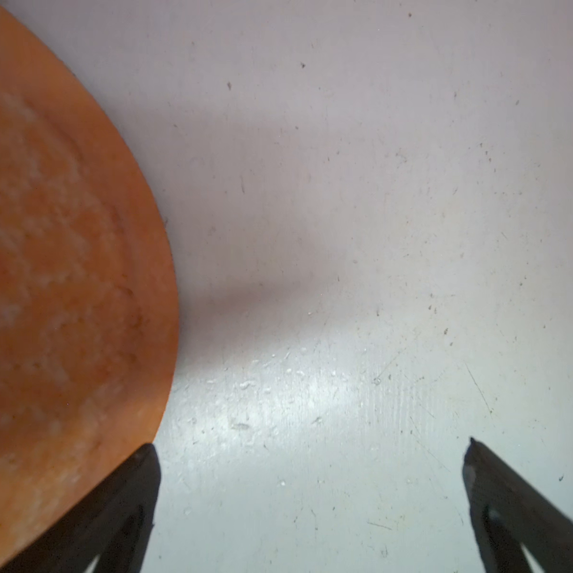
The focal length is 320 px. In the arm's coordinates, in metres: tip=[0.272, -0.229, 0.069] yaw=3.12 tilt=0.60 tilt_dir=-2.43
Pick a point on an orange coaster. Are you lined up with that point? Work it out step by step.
Orange coaster: pixel (12, 281)
Going straight down, the gripper lands at: (251, 393)
Gap right in the image ≈ -0.078 m
Gap up in the image ≈ 0.050 m
Image right, in the arm's axes = (cos(yaw), sin(yaw)) = (cos(3.12), sin(3.12)) = (-1.000, 0.022)
Image up, in the arm's axes = (-sin(yaw), cos(yaw)) = (-0.022, -1.000)
Move = gap right × image right + gap up × image up = -0.078 × (-1.000, 0.022) + 0.050 × (-0.022, -1.000) = (0.077, -0.052) m
New position = tip + move = (0.272, -0.229) + (0.077, -0.052) = (0.349, -0.281) m
Length of the move = √(0.077² + (-0.052)²) = 0.093 m
Lined up (within 0.02 m)? 0.093 ≥ 0.02, so no
